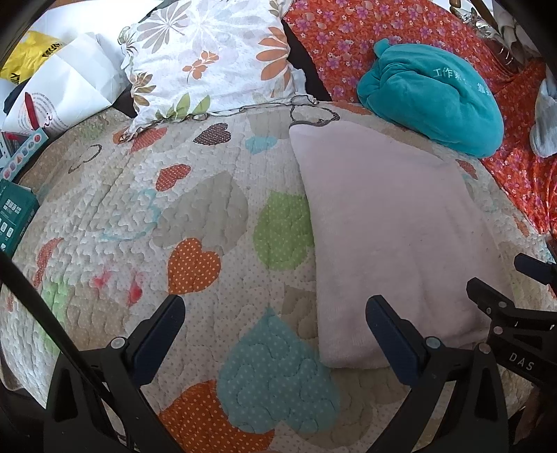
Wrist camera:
- Straight-line distance, the spot at pixel 142,304 to the spot at pixel 198,147?
A) 3.0 centimeters
B) 27.4 centimeters
C) 6.3 centimeters
D) 13.1 centimeters
- B
- Need to know the nearer one: the spot at pixel 374,144 or the spot at pixel 309,78.
A) the spot at pixel 374,144
B) the spot at pixel 309,78
- A
- The spot at pixel 198,147 is how far from the camera?
A) 33.2 centimeters
B) 46.7 centimeters
C) 65.5 centimeters
D) 23.7 centimeters
- A
- Which is the more faraway one, the spot at pixel 188,382 or the spot at pixel 142,304?
A) the spot at pixel 142,304
B) the spot at pixel 188,382
- A
- I'd like the distance from the camera to the spot at pixel 384,232.
A) 15.4 centimeters
B) 29.7 centimeters
- A
